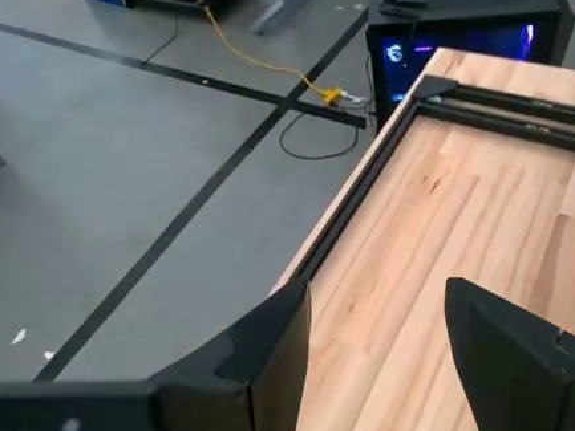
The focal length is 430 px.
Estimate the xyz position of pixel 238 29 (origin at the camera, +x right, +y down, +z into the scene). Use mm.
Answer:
(-297, -1160, 2762)

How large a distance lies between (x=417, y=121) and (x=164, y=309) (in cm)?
124.2

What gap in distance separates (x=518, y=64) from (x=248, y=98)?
1728mm

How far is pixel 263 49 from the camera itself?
2558mm

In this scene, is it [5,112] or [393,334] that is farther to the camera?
[5,112]

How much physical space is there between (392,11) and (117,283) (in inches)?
54.34

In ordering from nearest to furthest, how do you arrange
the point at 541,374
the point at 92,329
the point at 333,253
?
the point at 541,374 → the point at 333,253 → the point at 92,329

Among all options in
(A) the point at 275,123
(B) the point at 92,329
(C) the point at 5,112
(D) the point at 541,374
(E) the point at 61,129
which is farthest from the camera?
(C) the point at 5,112

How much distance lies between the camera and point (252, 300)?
1543 millimetres

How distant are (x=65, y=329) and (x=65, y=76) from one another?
1.838 m

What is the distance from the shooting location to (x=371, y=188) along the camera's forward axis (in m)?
0.621

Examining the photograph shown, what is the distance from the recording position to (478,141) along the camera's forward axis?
626 mm

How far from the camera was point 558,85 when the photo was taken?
64.9 cm

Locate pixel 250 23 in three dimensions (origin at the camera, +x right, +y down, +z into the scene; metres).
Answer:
(-0.225, -1.212, 2.779)

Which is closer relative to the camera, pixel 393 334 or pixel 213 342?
pixel 213 342

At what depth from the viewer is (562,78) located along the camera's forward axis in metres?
0.656

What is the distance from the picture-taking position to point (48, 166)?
2.320 metres

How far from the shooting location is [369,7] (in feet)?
4.121

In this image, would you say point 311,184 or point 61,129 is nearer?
point 311,184

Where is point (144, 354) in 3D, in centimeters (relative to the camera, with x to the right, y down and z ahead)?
(-48.2, 47.6, 152.1)

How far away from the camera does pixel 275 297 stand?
0.092 meters

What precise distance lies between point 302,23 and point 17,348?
86.59 inches

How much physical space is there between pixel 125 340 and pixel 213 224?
0.534m
